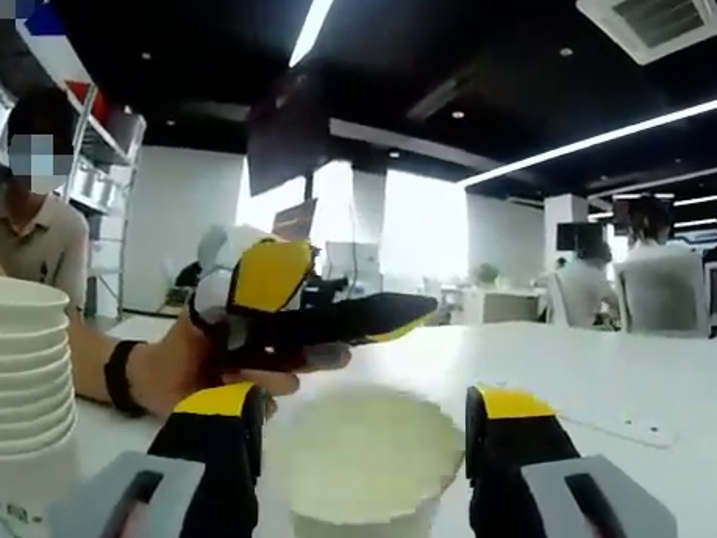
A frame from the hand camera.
What distance is point column 616, row 83 from the camera at? Depth: 2.13m.
What distance is point column 258, row 24 from the camera at? Depth: 2.13m.
What distance is point column 347, row 72 from the camera at? Depth: 2.93m.
